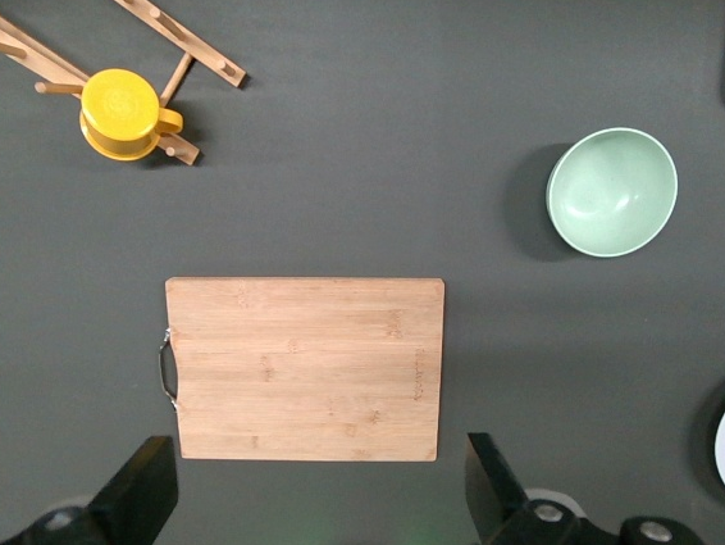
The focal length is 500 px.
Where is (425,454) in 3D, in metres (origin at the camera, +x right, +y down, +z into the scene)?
(0.081, 0.234, 0.636)

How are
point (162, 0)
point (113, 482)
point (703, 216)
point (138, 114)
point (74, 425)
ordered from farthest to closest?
point (74, 425) > point (703, 216) > point (162, 0) > point (138, 114) > point (113, 482)

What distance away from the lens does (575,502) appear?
0.664 m

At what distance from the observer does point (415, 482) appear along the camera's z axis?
656mm

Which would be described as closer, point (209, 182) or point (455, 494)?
point (209, 182)

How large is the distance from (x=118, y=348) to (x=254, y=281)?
0.199m

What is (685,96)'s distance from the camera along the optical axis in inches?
21.88

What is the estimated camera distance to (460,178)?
22.57 inches

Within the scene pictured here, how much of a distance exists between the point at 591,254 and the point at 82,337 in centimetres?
61.2

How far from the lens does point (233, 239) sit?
58.6 cm

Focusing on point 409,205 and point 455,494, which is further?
point 455,494

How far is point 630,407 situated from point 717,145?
1.078 feet

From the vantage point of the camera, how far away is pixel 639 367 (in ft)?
2.044

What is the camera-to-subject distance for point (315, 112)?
55.6 cm

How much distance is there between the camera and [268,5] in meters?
0.533

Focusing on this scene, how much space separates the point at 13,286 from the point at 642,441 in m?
0.820

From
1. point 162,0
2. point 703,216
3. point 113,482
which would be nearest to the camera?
point 113,482

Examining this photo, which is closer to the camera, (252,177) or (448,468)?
(252,177)

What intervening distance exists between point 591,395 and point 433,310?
237 mm

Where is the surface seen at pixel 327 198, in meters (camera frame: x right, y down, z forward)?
(-0.041, -0.086, 0.577)

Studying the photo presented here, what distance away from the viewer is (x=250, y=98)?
1.813 feet

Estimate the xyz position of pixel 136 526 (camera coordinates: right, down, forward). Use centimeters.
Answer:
(-5.6, 6.3, 12.1)

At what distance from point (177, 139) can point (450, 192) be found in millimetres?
310
